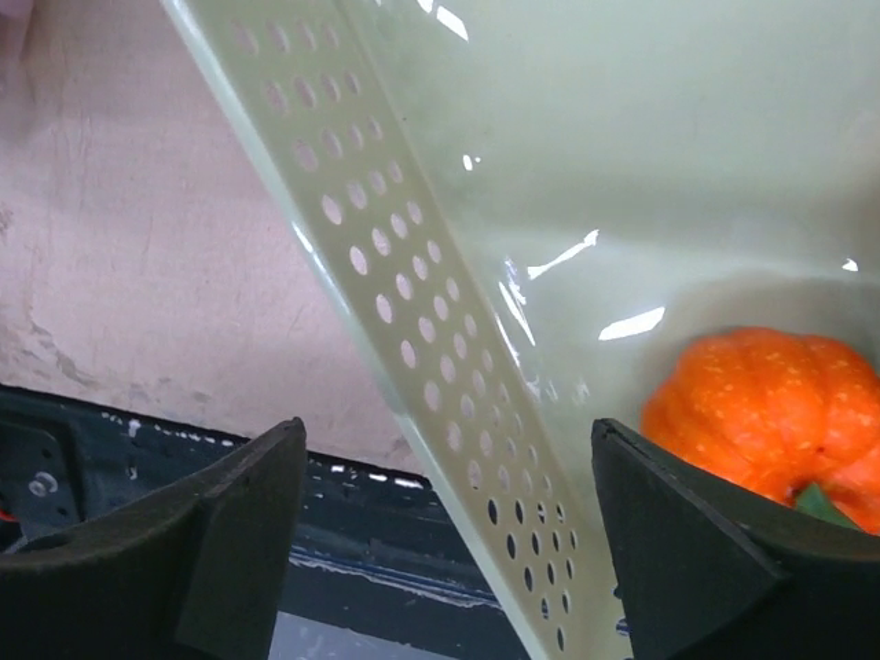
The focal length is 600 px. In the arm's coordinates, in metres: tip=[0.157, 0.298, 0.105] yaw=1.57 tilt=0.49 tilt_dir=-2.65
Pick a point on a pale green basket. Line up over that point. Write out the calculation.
Pale green basket: pixel (413, 275)
Spot straight below the gripper: (509, 318)
Offset right in the picture: about -0.024 m
Offset up in the picture: about 0.028 m
Picture right, in the arm's axes = (cos(yaw), sin(yaw)) = (cos(1.57), sin(1.57)) = (0.001, 1.000)
Picture up, in the arm's axes = (-sin(yaw), cos(yaw)) = (-1.000, 0.001)
Move = offset right * picture right + offset up * picture up = -0.024 * (0.001, 1.000) + 0.028 * (-1.000, 0.001) = (-0.028, -0.024) m
Target = tip + move = (0.157, 0.298) + (-0.028, -0.024) = (0.129, 0.274) m
Length of the move = sqrt((-0.028)^2 + (-0.024)^2) = 0.037 m
Lined up to begin with (within 0.02 m)? 0.037 >= 0.02, so no
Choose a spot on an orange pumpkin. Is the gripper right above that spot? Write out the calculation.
Orange pumpkin: pixel (783, 420)
Spot straight below the gripper: (509, 318)
Offset right in the picture: about 0.087 m
Offset up in the picture: about -0.005 m
Picture right, in the arm's axes = (cos(yaw), sin(yaw)) = (cos(1.57), sin(1.57)) = (0.001, 1.000)
Picture up, in the arm's axes = (-sin(yaw), cos(yaw)) = (-1.000, 0.001)
Move = offset right * picture right + offset up * picture up = 0.087 * (0.001, 1.000) + (-0.005) * (-1.000, 0.001) = (0.005, 0.087) m
Target = tip + move = (0.157, 0.298) + (0.005, 0.087) = (0.162, 0.385) m
Length of the move = sqrt(0.005^2 + 0.087^2) = 0.087 m
Lined up (within 0.02 m)? 0.087 >= 0.02, so no
